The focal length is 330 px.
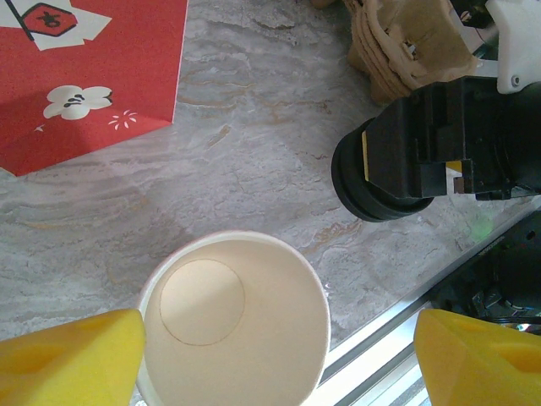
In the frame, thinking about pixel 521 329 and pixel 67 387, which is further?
pixel 521 329

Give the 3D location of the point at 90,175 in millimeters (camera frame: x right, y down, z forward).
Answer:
(-128, -19, 228)

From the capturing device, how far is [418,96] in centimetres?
18.3

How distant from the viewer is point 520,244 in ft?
1.178

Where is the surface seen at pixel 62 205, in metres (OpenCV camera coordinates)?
(-0.142, 0.002, 0.220)

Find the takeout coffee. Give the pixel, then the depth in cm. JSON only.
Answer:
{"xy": [241, 326], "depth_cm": 23.6}

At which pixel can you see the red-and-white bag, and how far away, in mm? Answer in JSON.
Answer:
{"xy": [84, 76], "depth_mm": 155}

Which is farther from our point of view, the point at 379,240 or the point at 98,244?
the point at 379,240

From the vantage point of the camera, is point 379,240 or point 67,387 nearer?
point 67,387

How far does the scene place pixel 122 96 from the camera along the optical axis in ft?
0.614

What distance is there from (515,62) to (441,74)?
12.8 centimetres

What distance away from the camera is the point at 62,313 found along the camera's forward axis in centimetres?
21.1

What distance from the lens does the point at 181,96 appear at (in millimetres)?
259

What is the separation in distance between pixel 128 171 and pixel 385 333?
253 millimetres

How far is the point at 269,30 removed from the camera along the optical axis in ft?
0.969

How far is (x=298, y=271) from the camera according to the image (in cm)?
16.4

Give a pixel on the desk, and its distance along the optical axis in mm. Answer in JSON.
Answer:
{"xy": [254, 169], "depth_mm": 272}

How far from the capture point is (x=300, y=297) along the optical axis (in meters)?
0.171

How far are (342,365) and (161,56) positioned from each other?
0.859 ft

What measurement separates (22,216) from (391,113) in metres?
0.242
